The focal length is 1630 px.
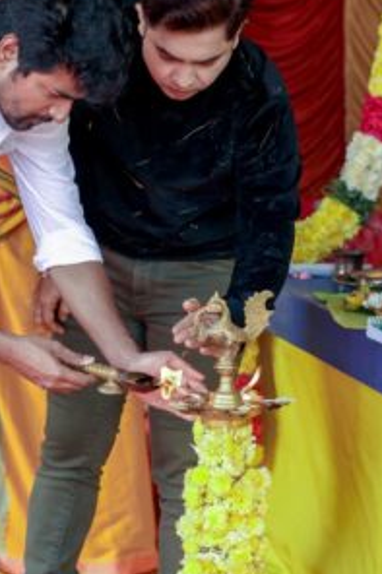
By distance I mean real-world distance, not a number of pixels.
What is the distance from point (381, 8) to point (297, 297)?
17.6 feet

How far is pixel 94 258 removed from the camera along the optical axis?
277cm

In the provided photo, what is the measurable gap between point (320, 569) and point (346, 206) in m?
1.22

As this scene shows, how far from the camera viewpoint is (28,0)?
88.3 inches

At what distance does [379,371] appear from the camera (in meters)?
3.14

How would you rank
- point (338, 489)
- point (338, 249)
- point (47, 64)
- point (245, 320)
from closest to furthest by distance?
point (47, 64) < point (245, 320) < point (338, 489) < point (338, 249)

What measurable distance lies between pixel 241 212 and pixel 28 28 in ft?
2.47

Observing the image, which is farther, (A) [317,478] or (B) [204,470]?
(A) [317,478]

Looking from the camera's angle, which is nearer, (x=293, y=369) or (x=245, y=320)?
(x=245, y=320)

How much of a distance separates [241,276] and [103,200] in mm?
315

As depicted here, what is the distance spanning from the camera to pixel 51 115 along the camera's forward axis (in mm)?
2299

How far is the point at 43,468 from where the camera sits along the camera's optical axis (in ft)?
10.4

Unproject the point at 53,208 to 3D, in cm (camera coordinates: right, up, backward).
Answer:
(-23, 13, -275)

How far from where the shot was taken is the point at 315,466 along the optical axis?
356 cm

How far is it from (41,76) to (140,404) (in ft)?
5.26

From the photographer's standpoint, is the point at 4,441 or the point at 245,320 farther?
the point at 4,441

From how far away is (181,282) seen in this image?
2.99 meters

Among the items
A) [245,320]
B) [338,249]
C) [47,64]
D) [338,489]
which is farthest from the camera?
[338,249]

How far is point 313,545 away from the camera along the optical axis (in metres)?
3.51

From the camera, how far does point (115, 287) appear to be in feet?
10.00

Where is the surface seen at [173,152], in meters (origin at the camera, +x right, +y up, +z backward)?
(-0.03, 0.23, -2.84)

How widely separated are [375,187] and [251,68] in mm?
1683

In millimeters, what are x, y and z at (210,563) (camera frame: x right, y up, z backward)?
(30, -422, -2488)
